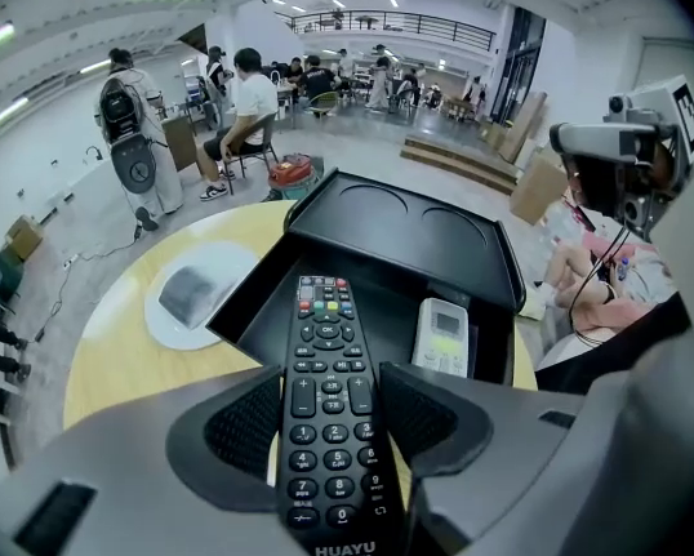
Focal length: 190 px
Question: Estimate the distance between the camera and the point at x=399, y=294. [centimeters]
Answer: 21.2

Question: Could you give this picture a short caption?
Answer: Gripper holding a remote over a table

Question: How far does the camera sit from the point at x=324, y=107 in centimeters?
Answer: 240.0

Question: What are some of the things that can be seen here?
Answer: Remotes, black box, round table, white plate, people, chairs, cardboard boxes

Question: The white remote at x=443, y=337 vs the container at x=363, y=306: is the first one nearer the camera? Return a boolean.
Answer: true

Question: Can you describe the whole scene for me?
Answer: A gripper holds a long black remote with many buttons above an open black box on a round wooden table, where a smaller white remote also rests. A white plate with a dark grey item sits to the left. Behind the table is a large, bright indoor space with people sitting and standing, and a railed upper level at the back.

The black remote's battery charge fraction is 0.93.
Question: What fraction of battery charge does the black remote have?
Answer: 0.93

